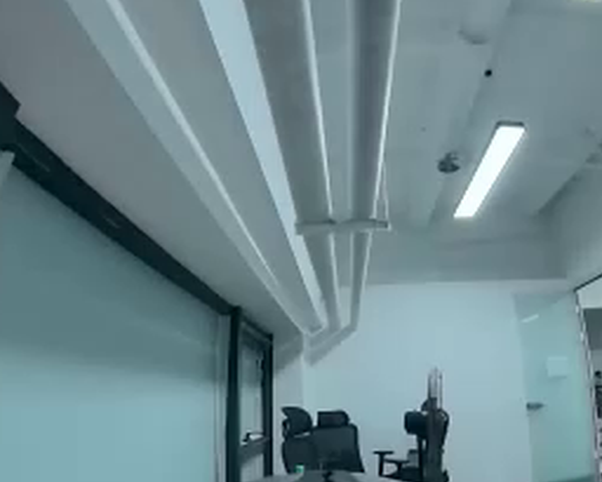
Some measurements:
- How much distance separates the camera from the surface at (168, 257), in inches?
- 53.4 inches.
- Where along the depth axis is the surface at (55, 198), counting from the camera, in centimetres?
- 88.2 centimetres.
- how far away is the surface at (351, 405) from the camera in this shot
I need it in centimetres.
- 337.3 centimetres.
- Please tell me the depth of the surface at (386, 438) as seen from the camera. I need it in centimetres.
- 317.0 centimetres.
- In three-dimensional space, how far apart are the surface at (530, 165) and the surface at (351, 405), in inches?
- 119.1 inches.
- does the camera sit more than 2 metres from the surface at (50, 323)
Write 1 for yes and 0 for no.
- 0
